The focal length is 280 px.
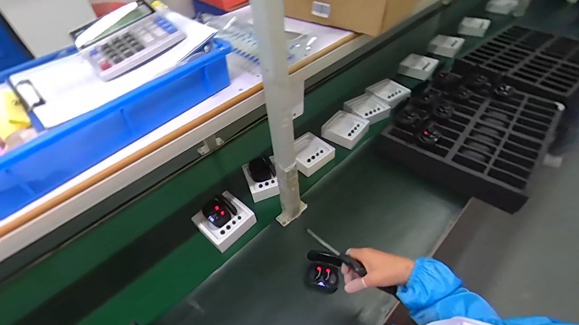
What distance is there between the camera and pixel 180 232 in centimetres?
130.6

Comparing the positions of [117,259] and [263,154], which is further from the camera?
[117,259]

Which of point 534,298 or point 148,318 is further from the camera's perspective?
point 148,318

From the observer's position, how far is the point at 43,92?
0.443 metres

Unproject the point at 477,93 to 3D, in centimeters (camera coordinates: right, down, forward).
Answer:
(70.9, -26.2, 107.8)

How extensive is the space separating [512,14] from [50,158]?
1795 mm

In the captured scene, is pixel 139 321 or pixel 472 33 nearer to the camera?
pixel 139 321

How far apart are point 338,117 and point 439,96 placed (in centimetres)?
36.4

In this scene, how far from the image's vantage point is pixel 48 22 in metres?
1.725

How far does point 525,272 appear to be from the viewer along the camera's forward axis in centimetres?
101.3

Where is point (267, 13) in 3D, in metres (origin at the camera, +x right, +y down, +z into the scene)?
(-0.034, -0.232, 0.440)

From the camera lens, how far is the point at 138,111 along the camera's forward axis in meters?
0.432

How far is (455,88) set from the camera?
3.620 ft

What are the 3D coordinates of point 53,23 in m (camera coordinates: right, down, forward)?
(-1.456, -0.860, 1.740)

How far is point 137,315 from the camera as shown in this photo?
1.163 metres

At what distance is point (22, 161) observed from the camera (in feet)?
1.145

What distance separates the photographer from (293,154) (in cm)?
67.5

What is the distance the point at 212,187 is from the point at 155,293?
513mm

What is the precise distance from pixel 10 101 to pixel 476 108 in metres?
1.239

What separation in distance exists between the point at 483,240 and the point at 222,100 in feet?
3.205

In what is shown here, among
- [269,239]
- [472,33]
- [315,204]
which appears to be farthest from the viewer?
[472,33]

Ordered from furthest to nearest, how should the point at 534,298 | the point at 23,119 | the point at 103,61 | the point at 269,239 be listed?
the point at 534,298 > the point at 269,239 > the point at 103,61 > the point at 23,119

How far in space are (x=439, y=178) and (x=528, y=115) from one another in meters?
0.375
